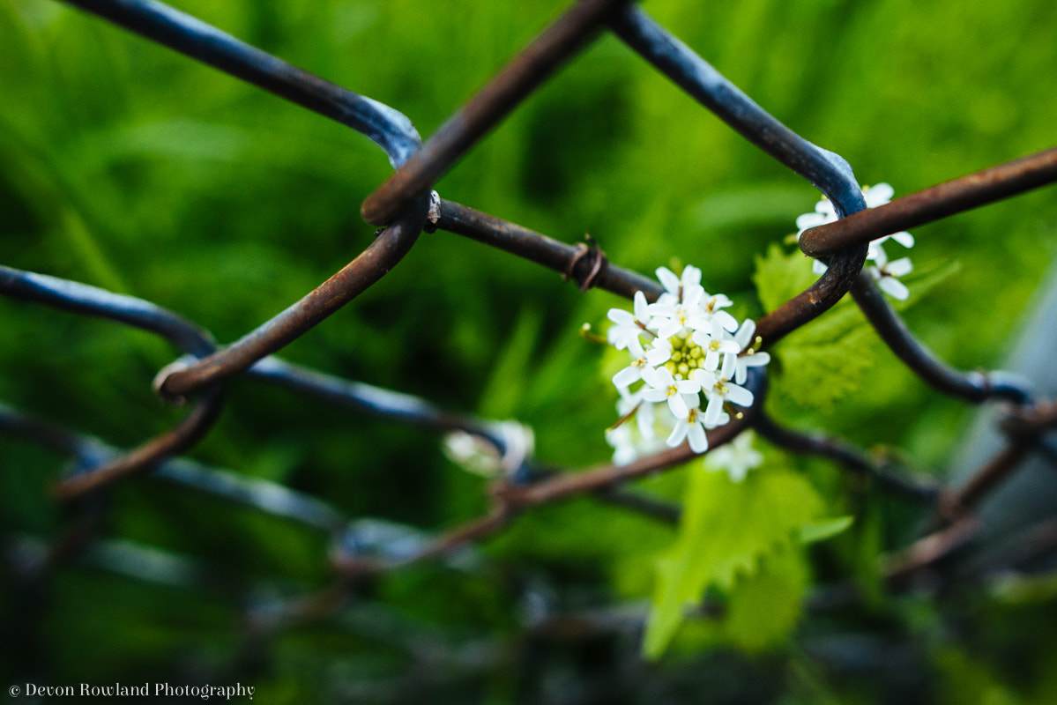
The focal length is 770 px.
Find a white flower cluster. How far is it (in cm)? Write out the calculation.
Location: (680, 366)
Edge pixels: (648, 452), (699, 270)
Size in pixels = sqrt((699 - 648)**2 + (452 - 270)**2) = 189 px
Physical size ~ 2.9 cm
Distance from the camera = focal length * physical size / size in pixels = 770 * 2.9 / 189 = 11.8 cm
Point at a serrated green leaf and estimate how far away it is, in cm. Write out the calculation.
Location: (725, 540)
Edge pixels: (643, 650), (791, 472)
Size in pixels = sqrt((791 - 643)**2 + (650 - 472)**2) = 231 px
Physical size ~ 4.4 cm
Distance from the camera = focal length * physical size / size in pixels = 770 * 4.4 / 231 = 14.7 cm
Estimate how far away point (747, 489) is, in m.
0.151
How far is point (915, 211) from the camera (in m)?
0.090
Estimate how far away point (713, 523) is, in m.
0.152
